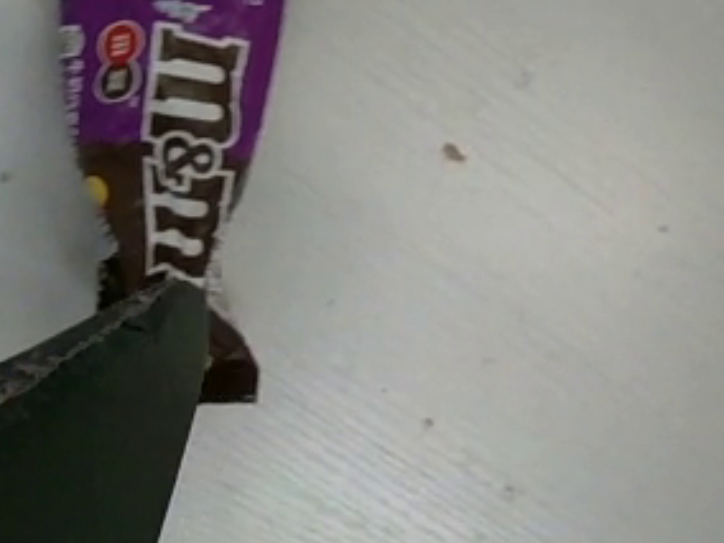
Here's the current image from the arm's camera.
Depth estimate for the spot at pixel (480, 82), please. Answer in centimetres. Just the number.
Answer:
28.3
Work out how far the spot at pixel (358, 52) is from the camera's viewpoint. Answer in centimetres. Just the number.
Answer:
27.6
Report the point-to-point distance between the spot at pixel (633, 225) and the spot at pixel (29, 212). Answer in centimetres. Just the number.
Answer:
17.0
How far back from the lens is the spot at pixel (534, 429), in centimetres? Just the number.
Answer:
30.5
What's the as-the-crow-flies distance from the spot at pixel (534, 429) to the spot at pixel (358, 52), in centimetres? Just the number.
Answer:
12.4
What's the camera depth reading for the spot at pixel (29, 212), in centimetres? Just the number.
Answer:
27.2
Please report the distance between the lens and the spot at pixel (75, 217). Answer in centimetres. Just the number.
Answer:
27.4
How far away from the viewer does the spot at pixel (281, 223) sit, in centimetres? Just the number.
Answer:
28.2
